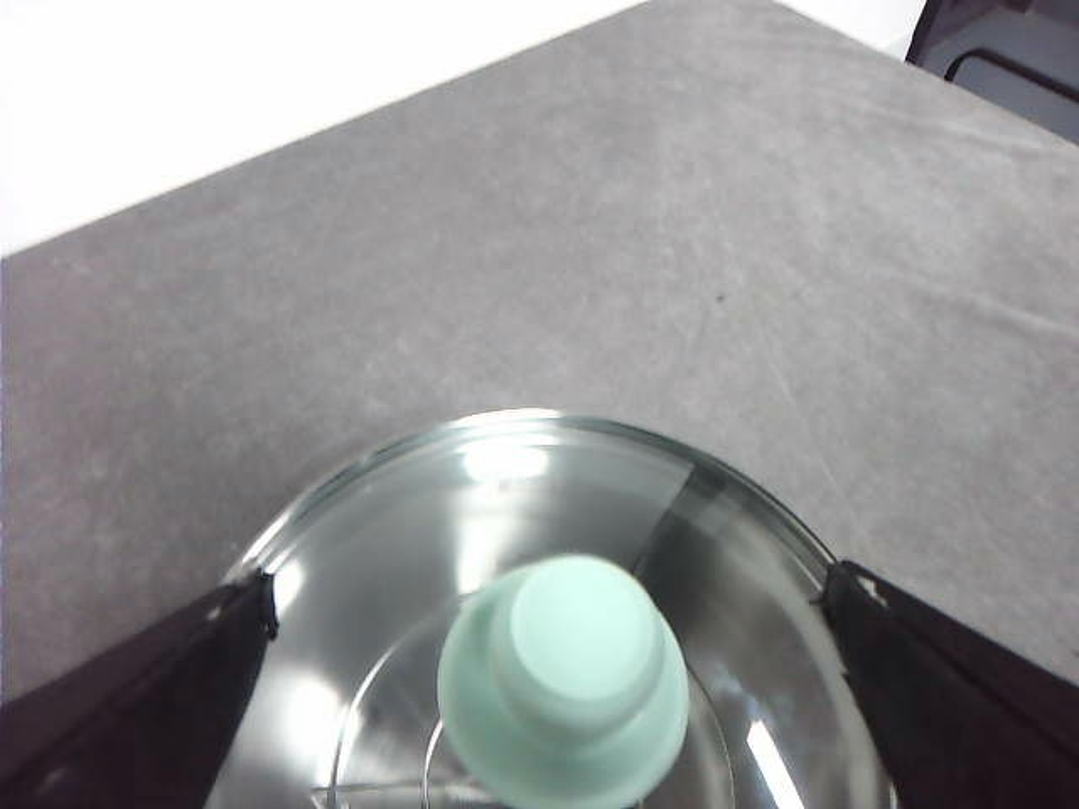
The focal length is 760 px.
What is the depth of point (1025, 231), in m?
0.538
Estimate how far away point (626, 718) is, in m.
0.136
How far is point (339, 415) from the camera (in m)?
0.384
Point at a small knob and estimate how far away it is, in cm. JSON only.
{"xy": [563, 685], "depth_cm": 12.8}
